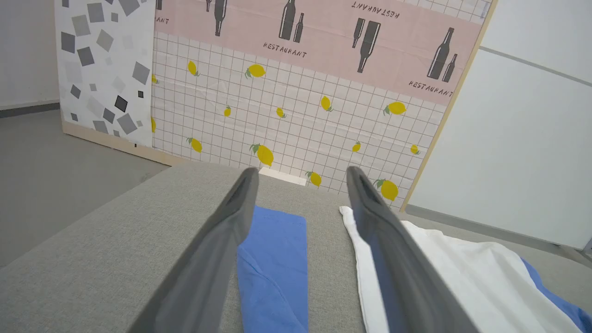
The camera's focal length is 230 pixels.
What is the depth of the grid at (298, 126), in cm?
103.3
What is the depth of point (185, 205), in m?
0.39
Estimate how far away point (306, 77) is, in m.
0.93
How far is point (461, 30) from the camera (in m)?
0.80
